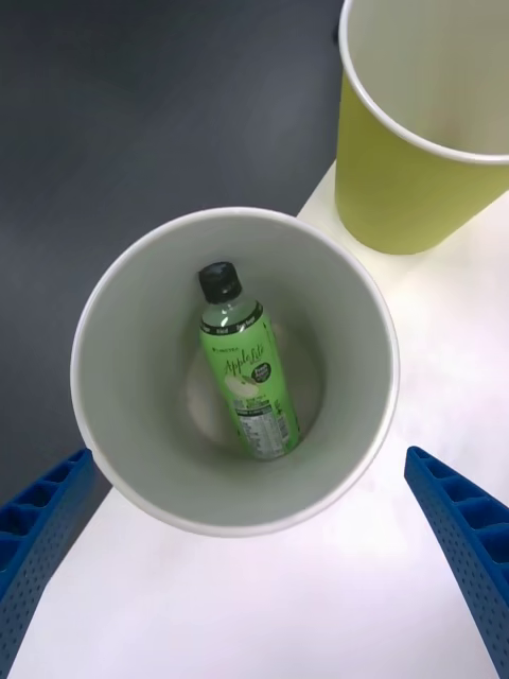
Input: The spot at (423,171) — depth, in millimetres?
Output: 309 millimetres
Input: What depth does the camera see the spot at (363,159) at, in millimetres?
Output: 355 millimetres
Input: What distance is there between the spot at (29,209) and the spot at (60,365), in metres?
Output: 0.546 metres
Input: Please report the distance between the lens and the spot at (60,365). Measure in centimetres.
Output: 127.4 centimetres
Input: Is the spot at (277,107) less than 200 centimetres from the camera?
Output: Yes
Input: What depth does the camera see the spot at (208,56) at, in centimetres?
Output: 144.2 centimetres
